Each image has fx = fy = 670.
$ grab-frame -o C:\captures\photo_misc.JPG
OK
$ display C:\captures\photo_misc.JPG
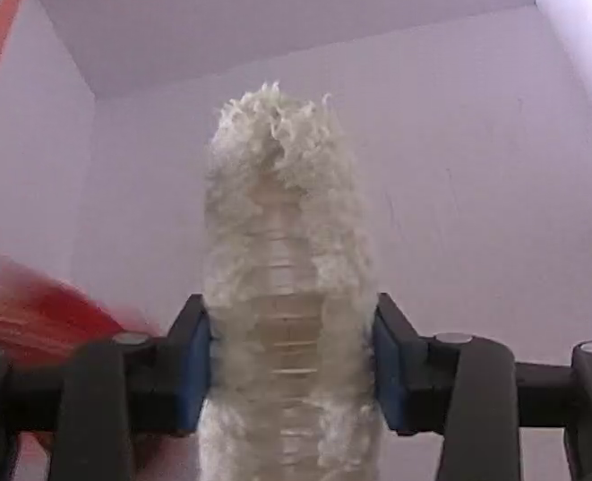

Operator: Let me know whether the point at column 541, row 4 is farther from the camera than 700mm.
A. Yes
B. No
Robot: B.
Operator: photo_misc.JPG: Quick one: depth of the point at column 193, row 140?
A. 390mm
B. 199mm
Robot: A.
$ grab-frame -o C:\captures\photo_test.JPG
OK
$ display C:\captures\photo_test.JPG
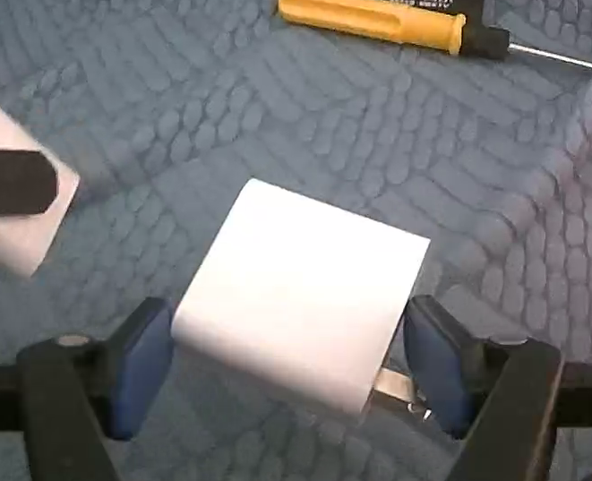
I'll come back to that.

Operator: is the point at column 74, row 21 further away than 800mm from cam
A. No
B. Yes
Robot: A.
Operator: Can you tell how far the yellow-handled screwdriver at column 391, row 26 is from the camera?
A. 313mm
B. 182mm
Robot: A.
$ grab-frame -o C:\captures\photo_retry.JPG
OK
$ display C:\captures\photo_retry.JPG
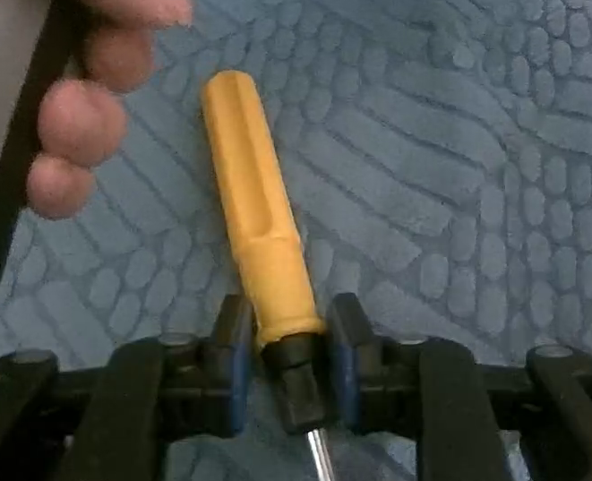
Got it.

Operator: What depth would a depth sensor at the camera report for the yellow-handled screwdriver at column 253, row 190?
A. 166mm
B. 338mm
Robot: A.
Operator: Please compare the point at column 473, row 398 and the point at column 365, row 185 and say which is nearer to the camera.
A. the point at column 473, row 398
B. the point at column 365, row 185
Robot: A.
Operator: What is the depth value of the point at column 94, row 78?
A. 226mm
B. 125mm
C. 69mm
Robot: B.
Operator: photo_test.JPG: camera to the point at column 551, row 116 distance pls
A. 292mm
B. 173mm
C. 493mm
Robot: A.
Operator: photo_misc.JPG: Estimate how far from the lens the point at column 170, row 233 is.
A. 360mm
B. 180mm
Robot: A.
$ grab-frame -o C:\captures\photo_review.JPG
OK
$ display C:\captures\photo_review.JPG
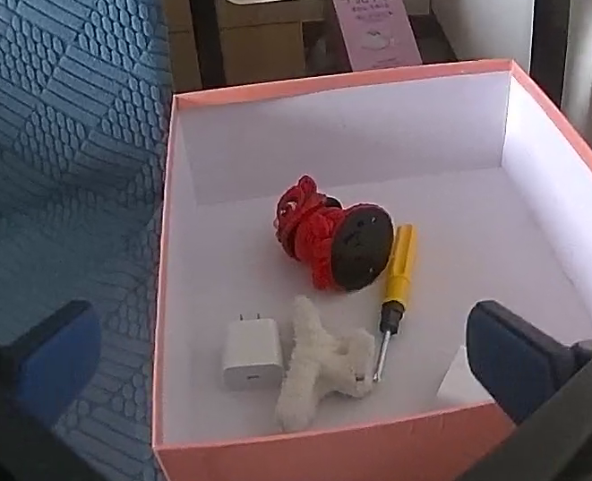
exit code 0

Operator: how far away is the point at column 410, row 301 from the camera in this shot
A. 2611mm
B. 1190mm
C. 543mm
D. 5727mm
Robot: C.
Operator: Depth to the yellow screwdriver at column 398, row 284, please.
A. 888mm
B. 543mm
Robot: B.
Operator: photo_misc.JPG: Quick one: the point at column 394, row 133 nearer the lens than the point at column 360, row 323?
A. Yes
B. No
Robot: B.
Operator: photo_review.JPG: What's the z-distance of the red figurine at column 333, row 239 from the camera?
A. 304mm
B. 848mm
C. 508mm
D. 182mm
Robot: C.
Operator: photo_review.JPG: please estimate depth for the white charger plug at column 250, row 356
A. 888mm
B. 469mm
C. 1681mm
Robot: B.
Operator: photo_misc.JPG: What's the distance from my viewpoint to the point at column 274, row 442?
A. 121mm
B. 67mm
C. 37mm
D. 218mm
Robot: A.
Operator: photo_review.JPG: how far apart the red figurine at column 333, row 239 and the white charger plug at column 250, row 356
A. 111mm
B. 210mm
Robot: A.
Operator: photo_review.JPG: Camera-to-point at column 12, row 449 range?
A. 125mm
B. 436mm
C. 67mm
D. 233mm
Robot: C.
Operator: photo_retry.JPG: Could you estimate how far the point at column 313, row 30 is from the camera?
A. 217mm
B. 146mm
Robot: A.
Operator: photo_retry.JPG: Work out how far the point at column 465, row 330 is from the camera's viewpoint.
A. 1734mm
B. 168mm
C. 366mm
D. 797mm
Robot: B.
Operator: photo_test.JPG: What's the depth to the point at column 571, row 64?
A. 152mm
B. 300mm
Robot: B.
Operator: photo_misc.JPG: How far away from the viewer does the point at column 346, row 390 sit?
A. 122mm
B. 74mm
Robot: A.
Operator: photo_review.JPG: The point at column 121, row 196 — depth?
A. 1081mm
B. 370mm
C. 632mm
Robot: C.
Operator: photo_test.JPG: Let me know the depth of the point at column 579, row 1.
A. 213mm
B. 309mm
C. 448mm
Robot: B.
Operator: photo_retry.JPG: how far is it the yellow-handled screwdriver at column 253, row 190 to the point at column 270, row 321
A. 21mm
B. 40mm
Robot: B.
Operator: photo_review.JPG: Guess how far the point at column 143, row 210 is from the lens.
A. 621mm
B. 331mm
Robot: A.
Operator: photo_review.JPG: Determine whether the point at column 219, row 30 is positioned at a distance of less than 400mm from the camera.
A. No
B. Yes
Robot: A.
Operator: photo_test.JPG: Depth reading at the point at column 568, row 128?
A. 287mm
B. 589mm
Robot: A.
